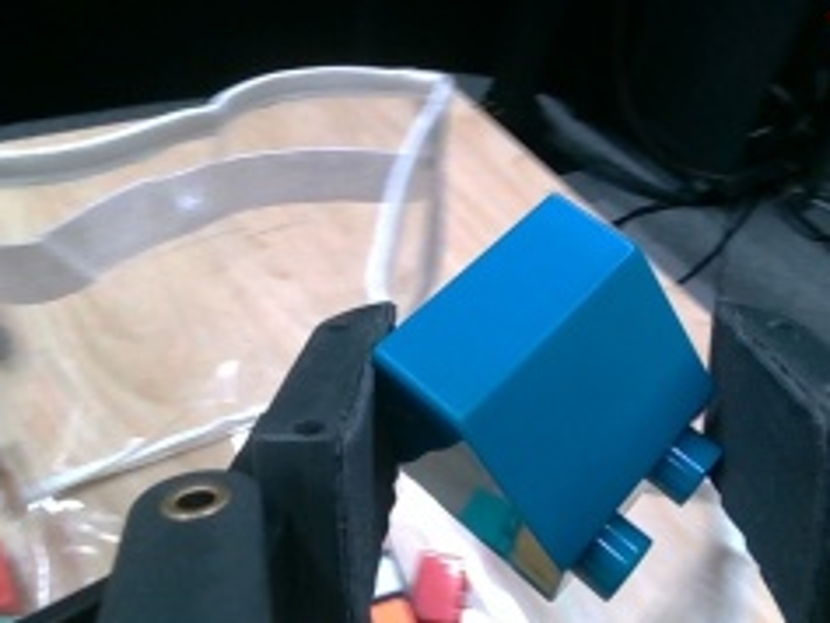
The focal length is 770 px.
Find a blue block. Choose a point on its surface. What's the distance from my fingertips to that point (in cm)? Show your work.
Where the fingertips would meet: at (549, 352), depth ≈ 11.2 cm
Blue block: at (537, 365), depth ≈ 7.2 cm
Ahead = object depth − fingertip depth = 7.2 − 11.2 = -4.0 cm
Right of the fingertips ≈ -0.4 cm
Down from the fingertips ≈ -0.1 cm
Total distance = √(ahead² + right² + down²) = √((-4.0)² + (-0.4)² + (-0.1)²) = 4.0 cm
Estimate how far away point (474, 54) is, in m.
1.809
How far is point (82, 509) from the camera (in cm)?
35.1
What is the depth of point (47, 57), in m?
1.372
